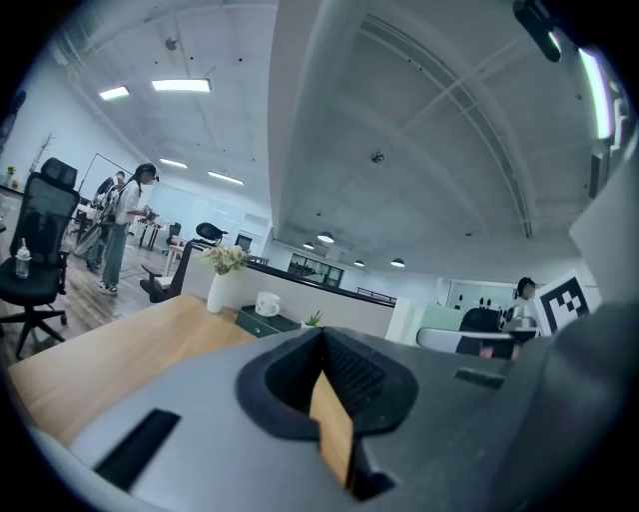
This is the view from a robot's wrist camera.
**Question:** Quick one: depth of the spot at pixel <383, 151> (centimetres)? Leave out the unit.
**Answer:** 241.4

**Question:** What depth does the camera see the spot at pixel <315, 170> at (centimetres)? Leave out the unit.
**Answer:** 347.3

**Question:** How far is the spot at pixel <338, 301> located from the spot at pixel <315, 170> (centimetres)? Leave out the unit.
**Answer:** 353.2

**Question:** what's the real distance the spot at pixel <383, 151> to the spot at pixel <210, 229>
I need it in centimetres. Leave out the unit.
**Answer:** 305.6

